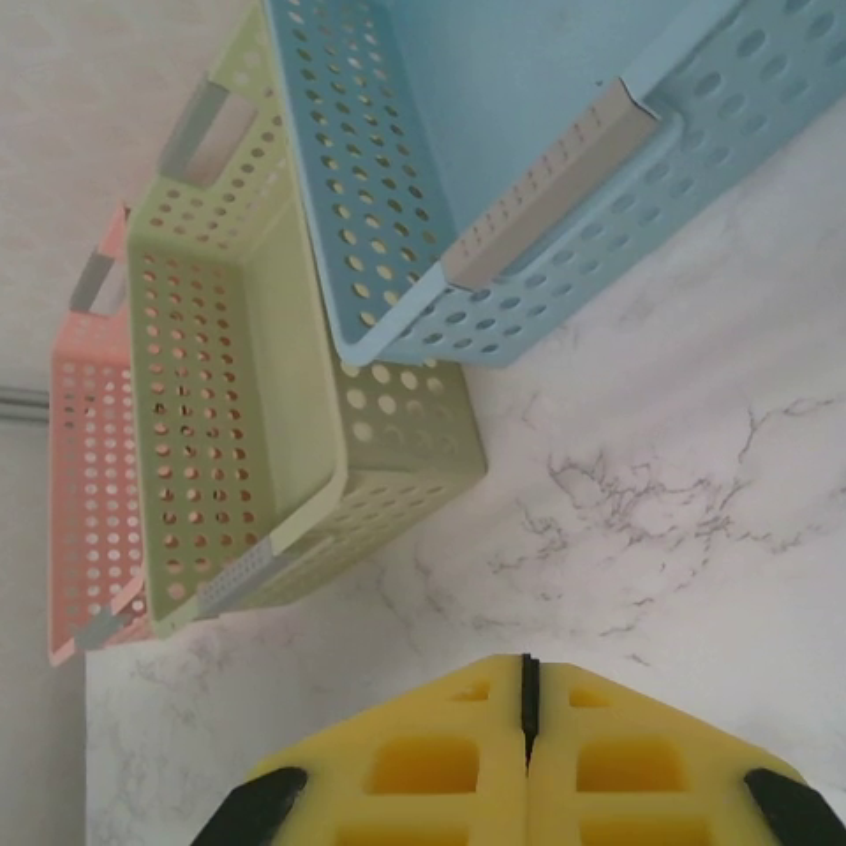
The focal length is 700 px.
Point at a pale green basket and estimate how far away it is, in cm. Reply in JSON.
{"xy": [288, 459], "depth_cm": 44.9}
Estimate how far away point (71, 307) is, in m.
0.584
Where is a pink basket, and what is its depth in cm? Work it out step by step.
Position in the image: (96, 582)
Edges: (99, 245), (99, 645)
Apparent span = 645 - 245 = 400 px
Physical span ~ 30.3 cm
Depth = focal length * physical span / apparent span = 700 * 30.3 / 400 = 53.0 cm
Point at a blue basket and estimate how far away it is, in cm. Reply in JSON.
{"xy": [429, 110], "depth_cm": 37.9}
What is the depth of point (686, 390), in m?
0.254
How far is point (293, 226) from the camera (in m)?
0.479
